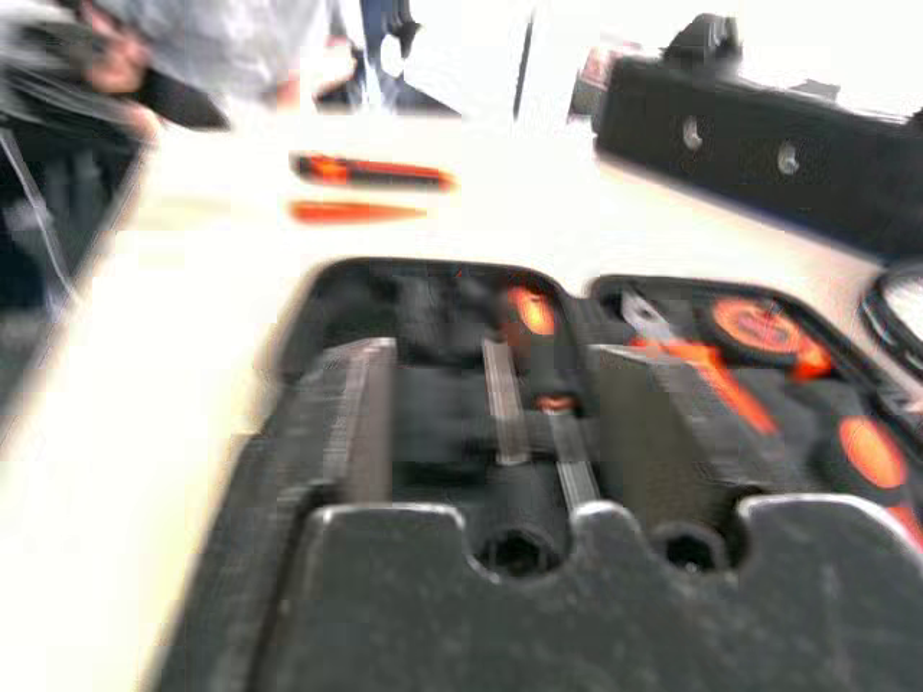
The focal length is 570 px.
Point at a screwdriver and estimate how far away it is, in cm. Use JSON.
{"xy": [530, 330], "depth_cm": 26.8}
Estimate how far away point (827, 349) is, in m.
0.285
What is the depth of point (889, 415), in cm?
24.3
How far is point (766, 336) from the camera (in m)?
0.280
